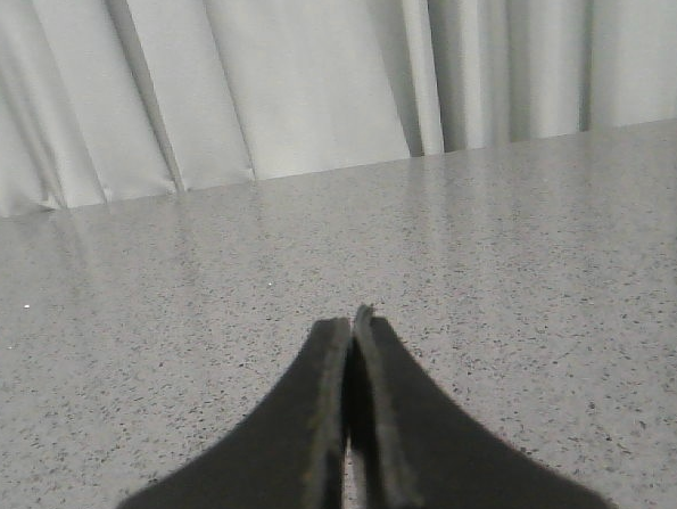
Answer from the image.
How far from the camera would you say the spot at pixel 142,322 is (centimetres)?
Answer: 37.8 cm
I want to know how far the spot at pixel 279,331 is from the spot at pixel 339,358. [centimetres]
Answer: 24.5 cm
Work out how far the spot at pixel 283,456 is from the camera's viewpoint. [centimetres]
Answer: 6.8 cm
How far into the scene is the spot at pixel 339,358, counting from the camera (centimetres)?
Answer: 9.9 cm
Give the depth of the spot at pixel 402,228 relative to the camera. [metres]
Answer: 0.472 m
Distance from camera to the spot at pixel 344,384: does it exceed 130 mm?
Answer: no
